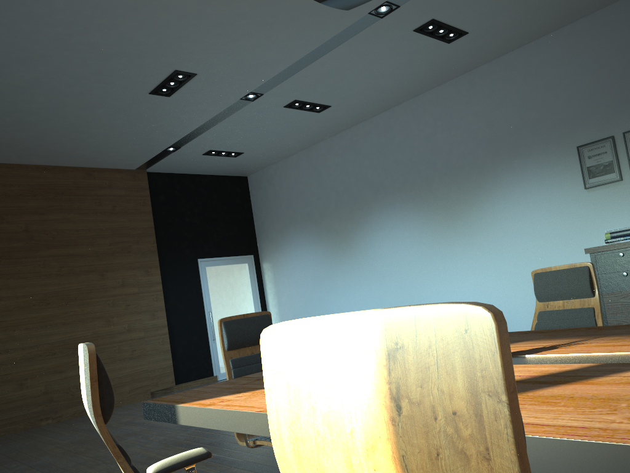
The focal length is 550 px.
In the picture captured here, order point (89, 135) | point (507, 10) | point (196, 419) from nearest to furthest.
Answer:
point (196, 419)
point (507, 10)
point (89, 135)

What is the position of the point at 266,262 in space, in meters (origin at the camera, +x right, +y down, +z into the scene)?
(-0.93, 0.02, 10.40)

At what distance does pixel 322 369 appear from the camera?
2.36 ft

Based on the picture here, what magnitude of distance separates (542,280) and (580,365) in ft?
5.43

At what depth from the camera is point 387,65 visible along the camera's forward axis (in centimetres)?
638

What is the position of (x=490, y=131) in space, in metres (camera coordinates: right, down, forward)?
(2.19, -1.62, 6.81)

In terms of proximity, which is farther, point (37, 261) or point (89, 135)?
point (37, 261)

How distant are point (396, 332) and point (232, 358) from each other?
2.86m

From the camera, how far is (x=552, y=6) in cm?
554

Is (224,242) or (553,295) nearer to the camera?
(553,295)

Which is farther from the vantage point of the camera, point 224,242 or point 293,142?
point 224,242

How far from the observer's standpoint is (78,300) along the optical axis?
26.5ft

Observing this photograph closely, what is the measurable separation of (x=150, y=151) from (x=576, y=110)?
5800 millimetres

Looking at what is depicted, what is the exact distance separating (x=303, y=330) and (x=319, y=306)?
864 centimetres

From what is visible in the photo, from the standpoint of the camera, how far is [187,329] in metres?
9.31

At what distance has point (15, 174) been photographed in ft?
25.5

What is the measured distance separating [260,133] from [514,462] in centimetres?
800

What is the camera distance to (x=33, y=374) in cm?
755

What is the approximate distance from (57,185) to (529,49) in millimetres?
6732

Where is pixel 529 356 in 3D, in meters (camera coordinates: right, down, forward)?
(0.85, 0.38, 2.16)

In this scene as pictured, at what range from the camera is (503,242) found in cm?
677

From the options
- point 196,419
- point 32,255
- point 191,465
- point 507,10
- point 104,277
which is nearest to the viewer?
point 191,465

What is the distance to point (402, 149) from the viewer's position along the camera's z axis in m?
7.83
